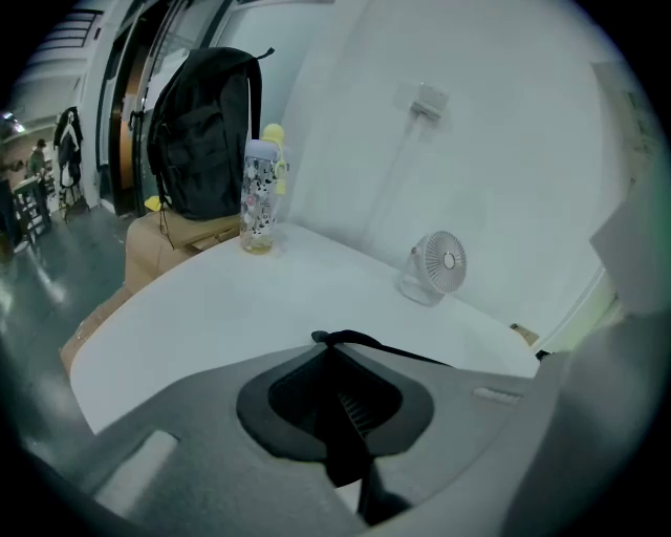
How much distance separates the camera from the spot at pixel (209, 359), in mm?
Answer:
135 millimetres
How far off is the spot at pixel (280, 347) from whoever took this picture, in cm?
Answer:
18.1 centimetres
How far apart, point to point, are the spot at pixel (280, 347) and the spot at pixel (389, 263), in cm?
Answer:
46.5 centimetres
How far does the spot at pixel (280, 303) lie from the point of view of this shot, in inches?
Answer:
9.4 inches
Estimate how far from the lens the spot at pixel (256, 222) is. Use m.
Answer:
0.276 metres
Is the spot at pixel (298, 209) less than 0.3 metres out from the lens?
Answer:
no
